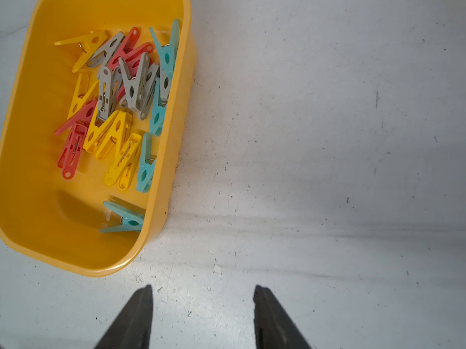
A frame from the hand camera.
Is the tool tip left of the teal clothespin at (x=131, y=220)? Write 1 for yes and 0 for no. 0
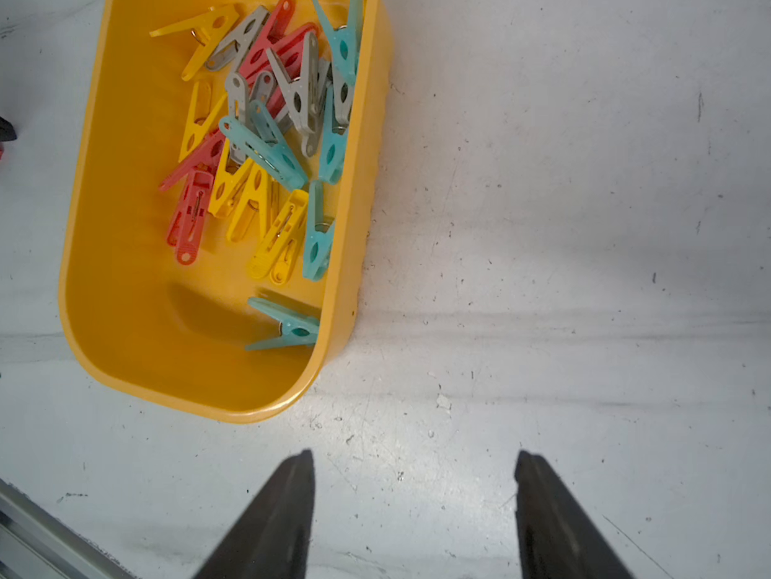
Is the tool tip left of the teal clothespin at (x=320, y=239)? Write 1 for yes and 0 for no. 0
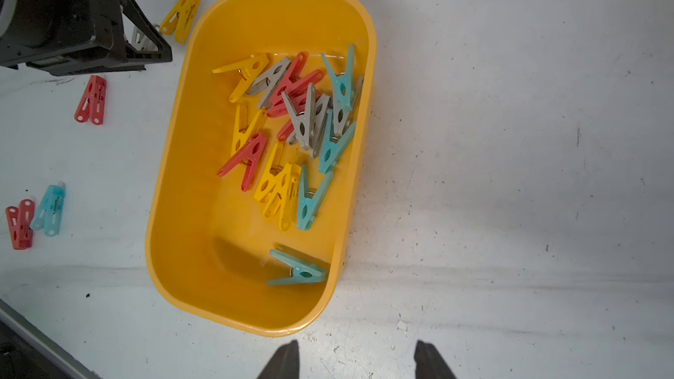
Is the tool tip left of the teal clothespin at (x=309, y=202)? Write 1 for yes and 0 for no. 0
